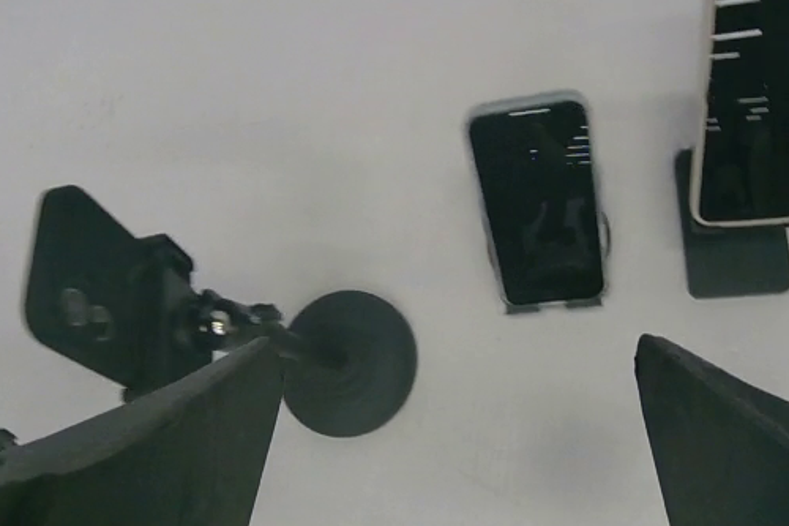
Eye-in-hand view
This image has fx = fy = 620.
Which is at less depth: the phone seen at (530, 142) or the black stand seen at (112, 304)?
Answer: the black stand
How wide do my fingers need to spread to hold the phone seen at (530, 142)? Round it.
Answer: about 3 inches
